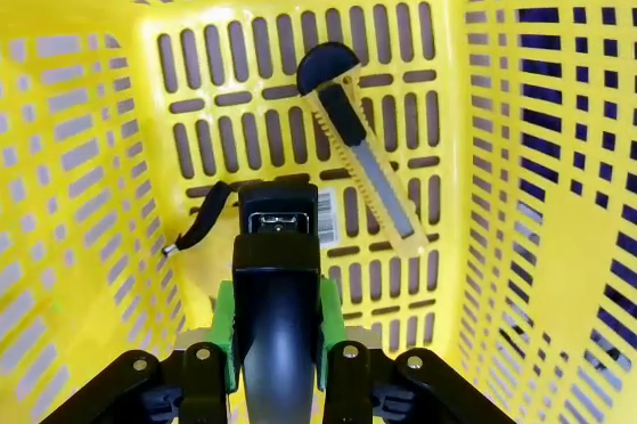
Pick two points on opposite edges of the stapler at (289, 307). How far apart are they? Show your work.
Real size ≈ 2.6 cm
Edges: (235, 309), (322, 306)
Size in the image = √((322 − 235)² + (309 − 306)²) = 87 px
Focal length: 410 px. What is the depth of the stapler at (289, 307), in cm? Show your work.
Depth = focal length × real size ÷ size in the image = 410 × 2.6 ÷ 87 = 12.3 cm
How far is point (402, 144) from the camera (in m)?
0.242
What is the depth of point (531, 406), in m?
0.178
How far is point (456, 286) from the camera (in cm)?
26.7
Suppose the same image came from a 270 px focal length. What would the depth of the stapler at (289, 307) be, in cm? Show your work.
Depth = focal length × real size ÷ size in the image = 270 × 2.6 ÷ 87 = 8.1 cm
